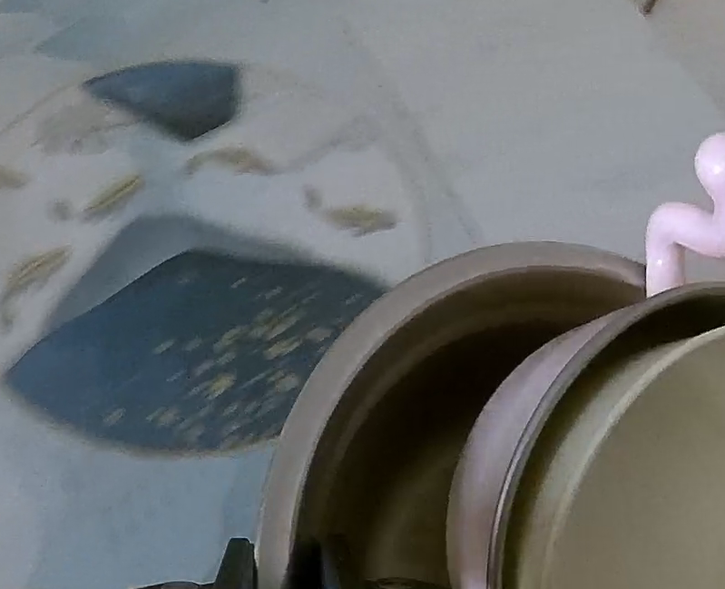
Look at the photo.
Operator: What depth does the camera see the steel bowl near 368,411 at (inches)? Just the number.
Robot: 5.8
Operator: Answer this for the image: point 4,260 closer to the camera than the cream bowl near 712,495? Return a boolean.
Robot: False
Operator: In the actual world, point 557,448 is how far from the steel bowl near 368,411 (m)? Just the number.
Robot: 0.045
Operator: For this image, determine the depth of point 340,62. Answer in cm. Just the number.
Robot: 42.2
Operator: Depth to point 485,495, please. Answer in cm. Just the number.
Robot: 12.1
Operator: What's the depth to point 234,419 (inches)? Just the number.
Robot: 11.3
